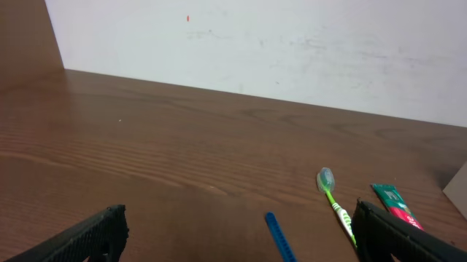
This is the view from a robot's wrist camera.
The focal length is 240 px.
Prompt: How much more forward travel do the fingers need to be level with the toothbrush seen at (325, 177) in inches? Just the number.
Response: 8.2

Prompt: Is the toothbrush seen at (325, 177) left or right of the gripper, and by how much in inches? Just the number. Count left as positive.
Response: -5.1

Prompt: Distance from the end of the fingers to the toothpaste seen at (387, 191), please. Give it in inches. Just the number.
Response: 13.4

